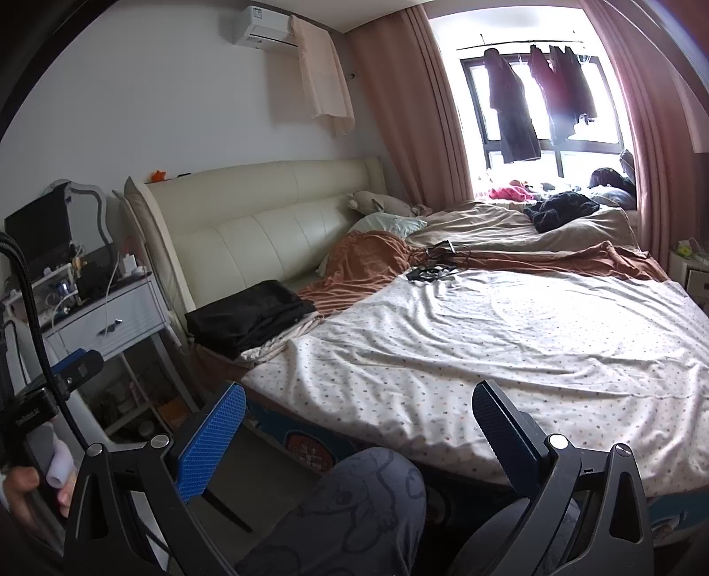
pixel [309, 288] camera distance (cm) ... 117.4
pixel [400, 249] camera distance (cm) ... 129.0
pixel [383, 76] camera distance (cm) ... 153.1
